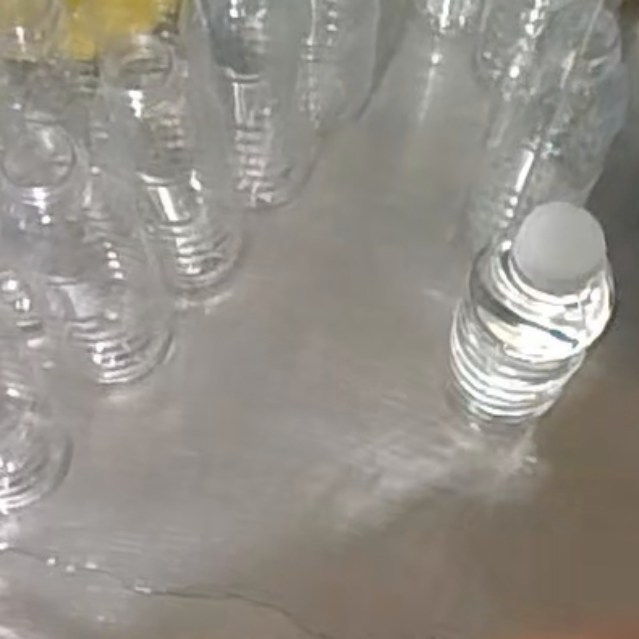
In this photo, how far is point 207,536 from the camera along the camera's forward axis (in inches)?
20.40

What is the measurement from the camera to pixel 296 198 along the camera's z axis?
58.8cm

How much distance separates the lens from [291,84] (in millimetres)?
570

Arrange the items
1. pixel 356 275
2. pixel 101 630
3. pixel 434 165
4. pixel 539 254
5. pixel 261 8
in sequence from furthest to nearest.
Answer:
1. pixel 434 165
2. pixel 356 275
3. pixel 261 8
4. pixel 101 630
5. pixel 539 254

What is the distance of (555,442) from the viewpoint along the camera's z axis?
1.752ft

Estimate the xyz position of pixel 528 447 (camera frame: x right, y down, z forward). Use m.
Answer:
(0.103, 0.063, 0.535)

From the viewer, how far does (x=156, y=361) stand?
0.552 meters

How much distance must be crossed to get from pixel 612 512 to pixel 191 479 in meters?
0.202

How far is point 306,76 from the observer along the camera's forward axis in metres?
0.575

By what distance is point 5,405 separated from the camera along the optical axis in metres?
0.532

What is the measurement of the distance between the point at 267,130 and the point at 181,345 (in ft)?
0.399

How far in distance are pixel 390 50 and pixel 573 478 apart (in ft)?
0.866

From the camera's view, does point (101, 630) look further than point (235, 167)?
No

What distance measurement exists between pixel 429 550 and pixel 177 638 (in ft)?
0.402

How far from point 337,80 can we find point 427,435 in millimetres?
204

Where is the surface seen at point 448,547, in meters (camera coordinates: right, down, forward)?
(0.061, 0.107, 0.516)

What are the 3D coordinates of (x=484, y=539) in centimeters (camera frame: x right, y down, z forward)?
(7.8, 10.4, 51.7)

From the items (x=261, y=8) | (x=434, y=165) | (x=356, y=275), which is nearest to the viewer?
(x=261, y=8)

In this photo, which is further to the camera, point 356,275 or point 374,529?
point 356,275

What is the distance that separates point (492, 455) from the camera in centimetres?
53.3

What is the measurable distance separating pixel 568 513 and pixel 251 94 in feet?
0.860

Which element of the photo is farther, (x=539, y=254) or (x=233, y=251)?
(x=233, y=251)

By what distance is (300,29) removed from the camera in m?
0.554
